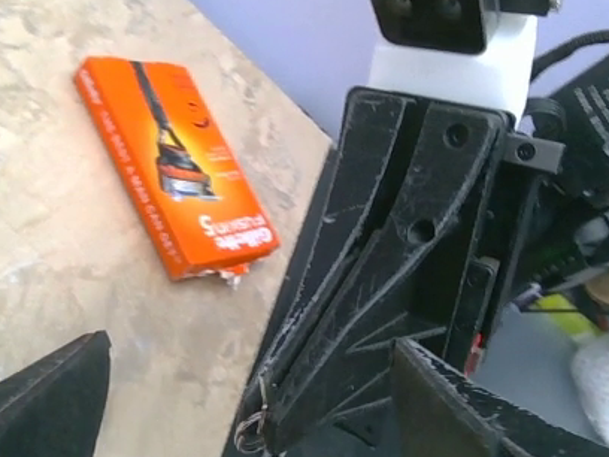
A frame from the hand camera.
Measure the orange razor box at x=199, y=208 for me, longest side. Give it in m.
0.183 m
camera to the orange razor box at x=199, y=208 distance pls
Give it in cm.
42.4 cm
